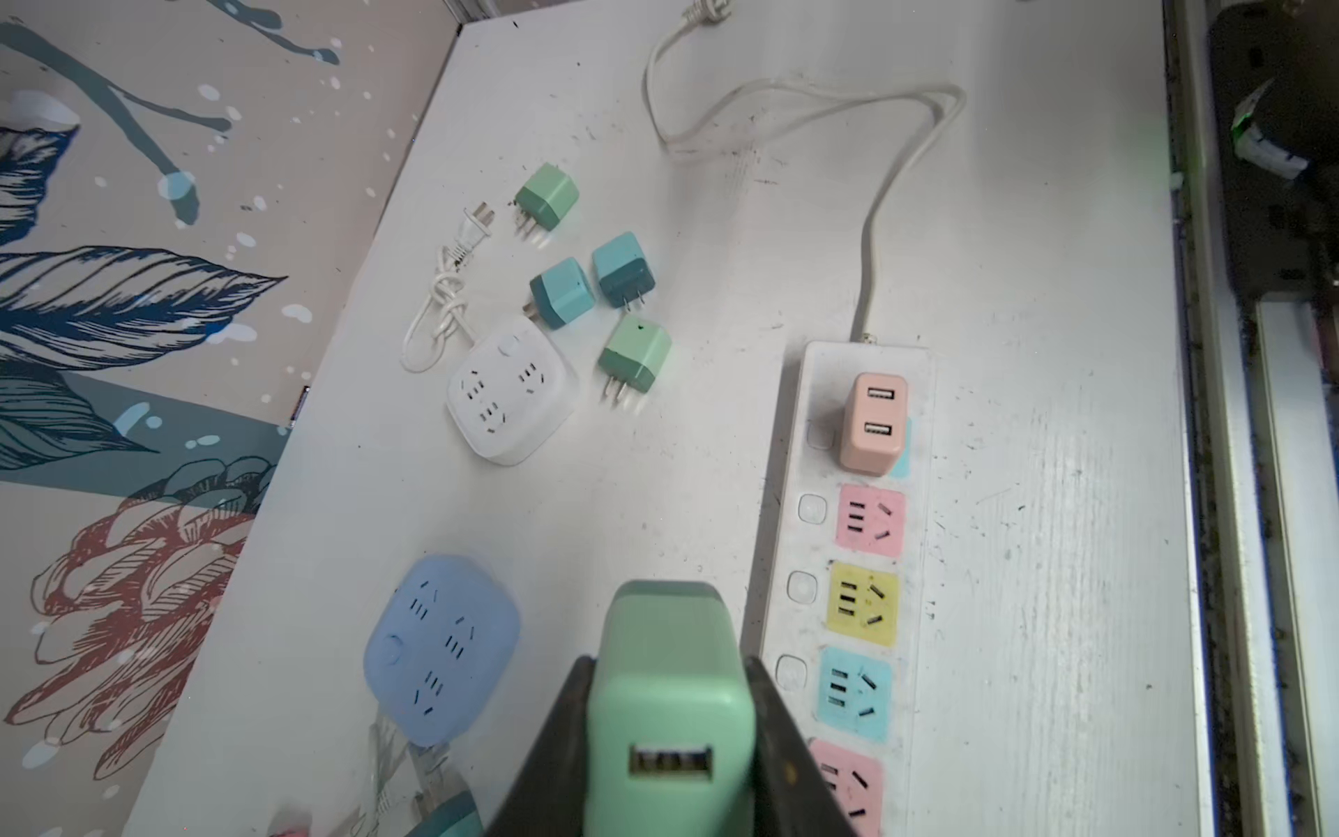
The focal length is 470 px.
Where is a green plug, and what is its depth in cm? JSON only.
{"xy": [670, 696], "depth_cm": 6.8}
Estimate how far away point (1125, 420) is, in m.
0.27
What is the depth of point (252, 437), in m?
0.48
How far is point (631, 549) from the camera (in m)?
0.34
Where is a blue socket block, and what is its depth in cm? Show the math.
Position in the image: (441, 649)
Edges: (380, 618), (498, 682)
Span in the image = √((498 - 380)² + (682 - 618)²) = 134 px
Real span ≈ 10.1 cm
Distance = focal length × real span / span in the image = 470 × 10.1 / 134 = 35.4 cm
